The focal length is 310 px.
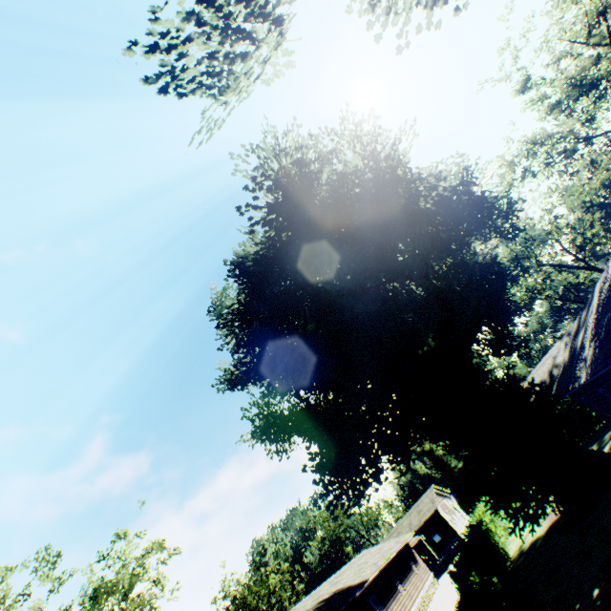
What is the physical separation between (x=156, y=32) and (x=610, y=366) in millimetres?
15780

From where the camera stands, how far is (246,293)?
25.1 meters

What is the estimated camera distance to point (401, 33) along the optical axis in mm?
12406

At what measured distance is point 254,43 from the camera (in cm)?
816

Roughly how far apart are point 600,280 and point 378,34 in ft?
53.8

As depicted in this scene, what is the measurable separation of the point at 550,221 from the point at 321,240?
40312 mm

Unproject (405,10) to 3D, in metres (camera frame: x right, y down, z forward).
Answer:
(3.35, -9.94, 10.27)

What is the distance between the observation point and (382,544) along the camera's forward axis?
112 feet

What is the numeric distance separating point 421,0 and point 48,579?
3528 centimetres

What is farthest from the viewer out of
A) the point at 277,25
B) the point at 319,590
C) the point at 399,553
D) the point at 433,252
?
the point at 399,553

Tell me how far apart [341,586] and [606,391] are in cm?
2332

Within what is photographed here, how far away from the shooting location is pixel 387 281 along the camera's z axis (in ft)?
63.2

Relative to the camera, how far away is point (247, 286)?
24.0 m

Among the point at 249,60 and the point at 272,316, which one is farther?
the point at 272,316

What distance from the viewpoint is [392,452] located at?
24562 millimetres

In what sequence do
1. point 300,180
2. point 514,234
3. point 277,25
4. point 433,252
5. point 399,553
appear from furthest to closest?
1. point 399,553
2. point 514,234
3. point 433,252
4. point 300,180
5. point 277,25

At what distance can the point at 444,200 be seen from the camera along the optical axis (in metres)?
18.6

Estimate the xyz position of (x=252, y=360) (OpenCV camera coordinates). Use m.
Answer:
(-4.52, 4.68, 26.05)

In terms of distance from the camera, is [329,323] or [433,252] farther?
[329,323]

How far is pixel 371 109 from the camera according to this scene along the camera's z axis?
17312 mm

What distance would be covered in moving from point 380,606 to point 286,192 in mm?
30450

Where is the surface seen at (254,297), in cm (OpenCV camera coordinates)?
(-406, -64, 2427)

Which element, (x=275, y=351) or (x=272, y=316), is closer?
(x=275, y=351)
